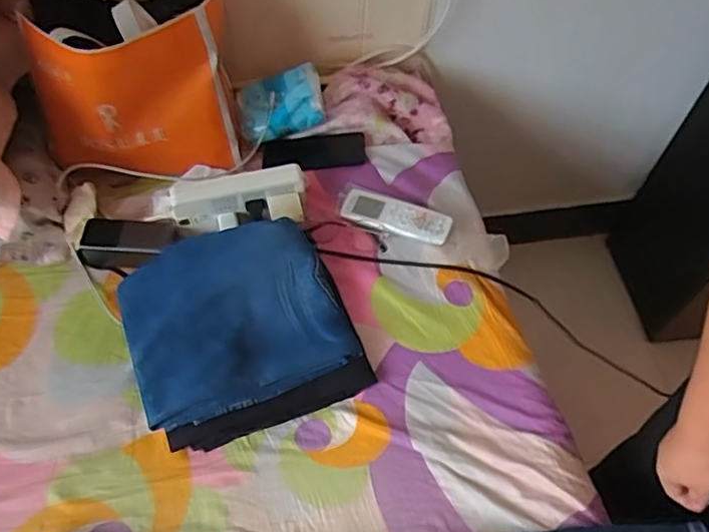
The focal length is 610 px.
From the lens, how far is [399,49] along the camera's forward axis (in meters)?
1.032

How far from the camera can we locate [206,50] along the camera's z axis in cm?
79.2

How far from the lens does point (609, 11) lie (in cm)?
117.2

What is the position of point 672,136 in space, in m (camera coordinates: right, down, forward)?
(0.677, -0.273, 1.350)

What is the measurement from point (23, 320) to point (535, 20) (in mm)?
984

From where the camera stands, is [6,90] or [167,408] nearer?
[167,408]

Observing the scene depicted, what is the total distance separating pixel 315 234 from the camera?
34.09 inches

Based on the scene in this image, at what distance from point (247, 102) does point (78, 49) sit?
268 mm

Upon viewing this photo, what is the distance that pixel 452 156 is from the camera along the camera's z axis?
37.43 inches

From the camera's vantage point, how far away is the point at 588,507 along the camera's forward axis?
65.3 centimetres

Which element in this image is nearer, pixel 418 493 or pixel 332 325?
pixel 418 493

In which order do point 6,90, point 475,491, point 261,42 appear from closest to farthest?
1. point 475,491
2. point 6,90
3. point 261,42

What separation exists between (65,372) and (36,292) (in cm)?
14.7

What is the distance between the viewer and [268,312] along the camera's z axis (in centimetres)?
75.5

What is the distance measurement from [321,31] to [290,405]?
0.672 m

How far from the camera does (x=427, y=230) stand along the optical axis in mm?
849

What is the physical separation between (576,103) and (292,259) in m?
0.806

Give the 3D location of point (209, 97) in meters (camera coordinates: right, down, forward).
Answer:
(-0.202, -0.232, 0.845)

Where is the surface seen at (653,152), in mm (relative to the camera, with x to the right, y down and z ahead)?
(651, -245, 1378)

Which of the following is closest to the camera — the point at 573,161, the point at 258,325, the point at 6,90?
the point at 258,325

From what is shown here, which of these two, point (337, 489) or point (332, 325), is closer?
point (337, 489)

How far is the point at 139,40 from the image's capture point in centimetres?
73.1

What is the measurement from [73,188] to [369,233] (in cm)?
44.2
